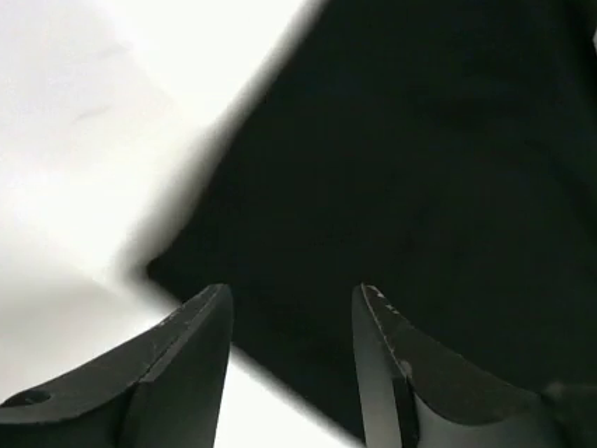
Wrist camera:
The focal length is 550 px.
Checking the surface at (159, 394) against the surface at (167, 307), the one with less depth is the surface at (159, 394).
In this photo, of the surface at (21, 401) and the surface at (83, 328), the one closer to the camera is the surface at (21, 401).
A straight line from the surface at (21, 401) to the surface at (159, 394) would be 2.0 cm long.
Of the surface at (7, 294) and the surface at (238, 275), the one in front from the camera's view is the surface at (7, 294).
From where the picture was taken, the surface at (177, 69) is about 20.8 cm away.
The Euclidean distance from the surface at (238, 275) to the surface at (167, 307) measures 3.0 cm.
